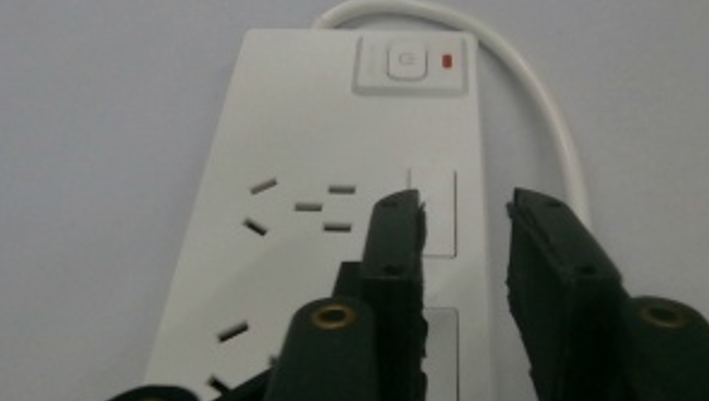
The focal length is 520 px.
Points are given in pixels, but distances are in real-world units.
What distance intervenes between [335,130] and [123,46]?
122 mm

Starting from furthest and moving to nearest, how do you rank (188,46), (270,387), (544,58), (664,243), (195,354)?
(188,46) > (544,58) > (664,243) > (195,354) > (270,387)

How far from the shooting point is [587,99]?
198 mm

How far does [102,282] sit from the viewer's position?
0.177m

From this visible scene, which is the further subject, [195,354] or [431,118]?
[431,118]

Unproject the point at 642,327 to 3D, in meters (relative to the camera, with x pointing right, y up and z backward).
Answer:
(0.039, -0.017, -0.066)

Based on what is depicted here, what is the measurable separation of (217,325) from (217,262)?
0.71 inches

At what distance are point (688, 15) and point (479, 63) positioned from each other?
100mm

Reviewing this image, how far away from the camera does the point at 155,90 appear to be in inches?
8.66

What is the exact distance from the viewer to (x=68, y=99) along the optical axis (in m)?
0.221

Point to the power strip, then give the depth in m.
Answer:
[299, 157], 0.164 m

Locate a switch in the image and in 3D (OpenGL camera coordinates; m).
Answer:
[407, 61], at (0.019, 0.048, -0.179)

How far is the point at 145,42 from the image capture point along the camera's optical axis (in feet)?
0.772

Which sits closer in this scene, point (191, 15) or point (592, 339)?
point (592, 339)

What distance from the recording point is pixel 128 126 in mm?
211

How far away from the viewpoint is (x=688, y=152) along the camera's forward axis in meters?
0.181

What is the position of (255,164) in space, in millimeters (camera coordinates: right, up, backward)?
(-30, 11, -164)

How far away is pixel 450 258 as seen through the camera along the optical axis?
14.1 centimetres

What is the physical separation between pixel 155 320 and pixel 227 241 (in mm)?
40
